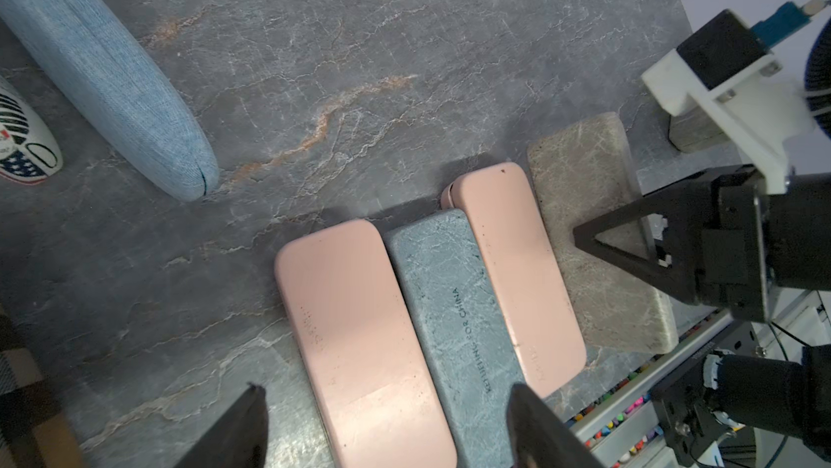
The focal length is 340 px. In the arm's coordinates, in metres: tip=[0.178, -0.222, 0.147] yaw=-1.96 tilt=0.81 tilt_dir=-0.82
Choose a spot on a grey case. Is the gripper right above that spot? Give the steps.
Grey case: at (434, 250)
Going straight down, the gripper lands at: (307, 355)
Error right in the picture ≈ 0.081 m
Error up in the picture ≈ 0.058 m
Picture right, in the arm's axes = (cos(yaw), sin(yaw)) = (cos(-1.96), sin(-1.96)) = (-0.379, -0.925)
Picture up, in the arm's axes = (-sin(yaw), cos(yaw)) = (0.925, -0.379)
Move = error right × picture right + error up × picture up = 0.081 × (-0.379, -0.925) + 0.058 × (0.925, -0.379) = (0.023, -0.097) m
Goal = tip + move = (0.178, -0.222) + (0.023, -0.097) = (0.201, -0.319) m
Distance to move = √(0.023² + (-0.097)²) = 0.100 m
Lined up (within 0.02 m)? 0.100 ≥ 0.02, so no
